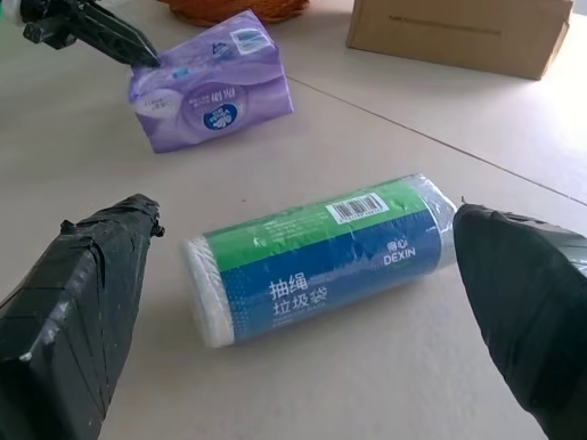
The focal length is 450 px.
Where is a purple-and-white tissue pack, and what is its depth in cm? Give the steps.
Pixel: (219, 83)
Endpoints: (133, 108), (279, 58)
Size in the image = sqrt((279 - 133)^2 + (108 - 58)^2) = 154 px
Actual size: about 11.4 cm
Depth = focal length * actual size / size in the image = 450 * 11.4 / 154 = 33.3 cm
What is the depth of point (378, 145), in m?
0.363
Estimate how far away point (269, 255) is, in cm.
21.5
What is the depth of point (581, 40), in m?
0.510
